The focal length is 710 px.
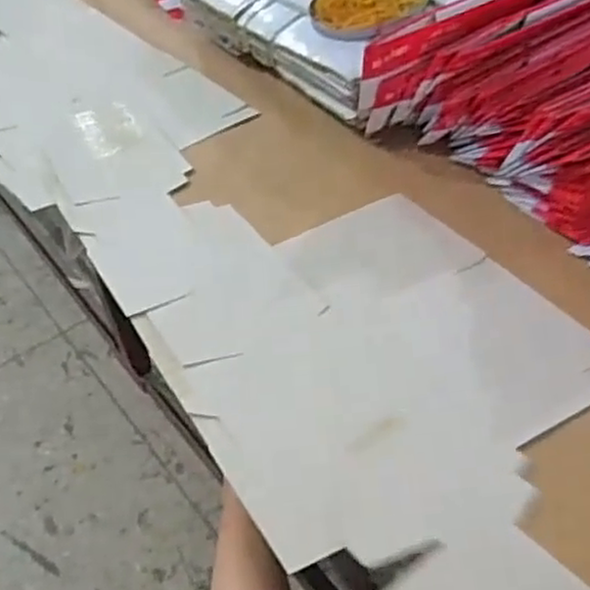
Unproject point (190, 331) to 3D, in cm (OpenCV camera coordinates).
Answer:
(-11.1, 3.9, 74.8)

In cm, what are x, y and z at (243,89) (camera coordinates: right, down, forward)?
(-8.2, -32.1, 114.3)

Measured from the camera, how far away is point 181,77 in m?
1.165

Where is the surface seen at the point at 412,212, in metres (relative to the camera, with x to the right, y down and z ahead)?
(0.136, -0.094, 0.845)

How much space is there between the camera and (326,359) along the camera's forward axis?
71.3 centimetres

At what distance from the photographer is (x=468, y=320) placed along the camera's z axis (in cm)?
72.1

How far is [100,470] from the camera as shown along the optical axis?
56.61 inches

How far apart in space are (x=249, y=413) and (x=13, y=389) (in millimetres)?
1151

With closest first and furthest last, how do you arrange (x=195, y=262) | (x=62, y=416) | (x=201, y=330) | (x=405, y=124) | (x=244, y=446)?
(x=244, y=446) → (x=201, y=330) → (x=195, y=262) → (x=405, y=124) → (x=62, y=416)

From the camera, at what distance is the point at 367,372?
698mm

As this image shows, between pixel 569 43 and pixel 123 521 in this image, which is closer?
pixel 569 43

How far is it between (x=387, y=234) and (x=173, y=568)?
2.653 ft

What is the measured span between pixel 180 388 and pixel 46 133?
1.878 feet

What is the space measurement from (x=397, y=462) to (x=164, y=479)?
91.1 cm

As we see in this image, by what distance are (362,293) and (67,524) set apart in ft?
2.914

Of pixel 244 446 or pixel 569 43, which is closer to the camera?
pixel 244 446

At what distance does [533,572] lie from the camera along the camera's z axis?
20.89 inches

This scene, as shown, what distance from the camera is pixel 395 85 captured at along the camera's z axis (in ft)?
2.998

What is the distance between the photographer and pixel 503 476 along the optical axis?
59.5 cm

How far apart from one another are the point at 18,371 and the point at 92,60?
0.786 m

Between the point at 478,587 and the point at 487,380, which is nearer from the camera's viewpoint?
the point at 478,587

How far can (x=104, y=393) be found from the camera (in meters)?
1.599

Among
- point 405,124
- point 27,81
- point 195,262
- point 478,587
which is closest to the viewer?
point 478,587
